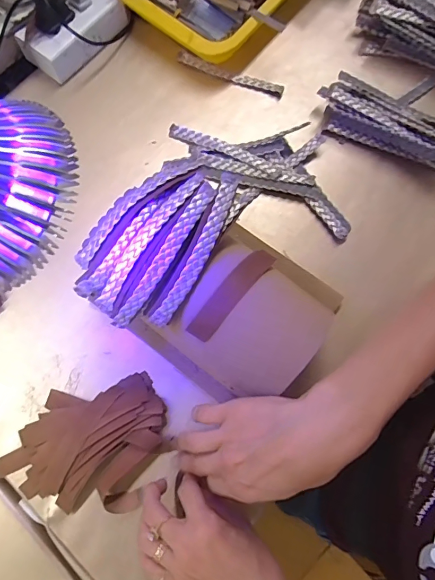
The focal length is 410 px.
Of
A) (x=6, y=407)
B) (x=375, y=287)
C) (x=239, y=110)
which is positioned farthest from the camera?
(x=239, y=110)

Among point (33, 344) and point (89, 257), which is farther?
point (33, 344)

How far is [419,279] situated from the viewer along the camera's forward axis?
1.456 ft

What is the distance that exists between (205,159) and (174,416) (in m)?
0.277

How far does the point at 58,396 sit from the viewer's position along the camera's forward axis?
402mm

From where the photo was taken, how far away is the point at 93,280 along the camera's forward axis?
12.75 inches

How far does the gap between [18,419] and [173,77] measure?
42.5cm

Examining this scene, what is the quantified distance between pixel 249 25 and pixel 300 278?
11.36 inches

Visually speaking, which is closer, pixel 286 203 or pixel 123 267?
pixel 123 267

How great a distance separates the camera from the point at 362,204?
0.463 meters

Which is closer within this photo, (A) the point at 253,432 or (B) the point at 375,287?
(A) the point at 253,432

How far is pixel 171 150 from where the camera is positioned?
0.472 m

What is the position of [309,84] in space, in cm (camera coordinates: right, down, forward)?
(10.6, -24.5, 50.3)

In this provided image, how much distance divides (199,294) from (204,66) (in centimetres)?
31.8

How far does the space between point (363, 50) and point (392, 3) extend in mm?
50

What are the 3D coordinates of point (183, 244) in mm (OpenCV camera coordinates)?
(-28, -35, 317)

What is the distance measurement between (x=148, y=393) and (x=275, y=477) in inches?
6.02

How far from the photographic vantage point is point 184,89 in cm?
49.3

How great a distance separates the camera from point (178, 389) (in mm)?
411

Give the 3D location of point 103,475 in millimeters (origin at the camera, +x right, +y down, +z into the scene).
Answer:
(-108, 173, 379)

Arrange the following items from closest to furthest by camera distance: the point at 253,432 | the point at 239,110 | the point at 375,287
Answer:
1. the point at 253,432
2. the point at 375,287
3. the point at 239,110

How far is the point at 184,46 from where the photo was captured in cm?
47.6

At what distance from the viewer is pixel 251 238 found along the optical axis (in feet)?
1.444
